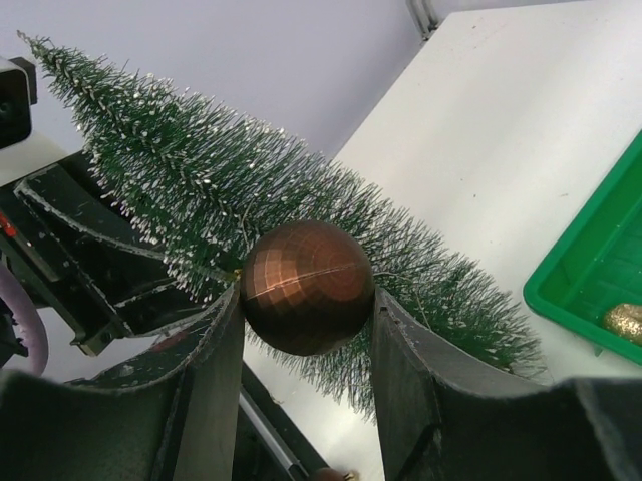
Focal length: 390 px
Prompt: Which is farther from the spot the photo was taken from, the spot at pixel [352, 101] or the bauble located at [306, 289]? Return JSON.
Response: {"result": "spot at pixel [352, 101]"}

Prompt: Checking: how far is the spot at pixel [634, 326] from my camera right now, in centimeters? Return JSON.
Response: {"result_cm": 30.4}

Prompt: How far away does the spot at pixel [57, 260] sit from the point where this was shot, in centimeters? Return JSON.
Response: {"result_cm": 19.7}

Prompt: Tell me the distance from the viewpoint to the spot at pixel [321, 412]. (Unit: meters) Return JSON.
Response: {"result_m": 0.446}

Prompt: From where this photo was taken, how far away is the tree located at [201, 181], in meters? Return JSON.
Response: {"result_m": 0.158}

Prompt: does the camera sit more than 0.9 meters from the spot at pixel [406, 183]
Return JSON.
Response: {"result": false}

